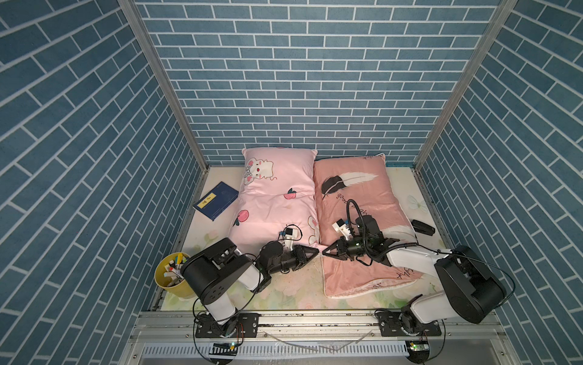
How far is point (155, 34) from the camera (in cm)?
78.5
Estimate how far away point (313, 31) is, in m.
0.774
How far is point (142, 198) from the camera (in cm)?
78.6
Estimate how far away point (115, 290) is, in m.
0.669
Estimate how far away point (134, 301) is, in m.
0.753
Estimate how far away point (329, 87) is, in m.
0.929
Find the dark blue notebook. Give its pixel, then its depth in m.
(219, 198), 1.089 m
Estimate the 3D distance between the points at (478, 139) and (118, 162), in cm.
123.5
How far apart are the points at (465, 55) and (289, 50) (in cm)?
66.1
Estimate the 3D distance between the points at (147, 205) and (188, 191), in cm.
31.4
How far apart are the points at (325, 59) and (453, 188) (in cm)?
77.1
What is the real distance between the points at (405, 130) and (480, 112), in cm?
30.7
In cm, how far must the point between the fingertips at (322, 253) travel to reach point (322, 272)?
9.1
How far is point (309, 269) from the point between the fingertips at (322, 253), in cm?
10.5
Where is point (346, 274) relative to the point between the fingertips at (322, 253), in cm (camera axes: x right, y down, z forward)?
9.1, 8.6, 1.7
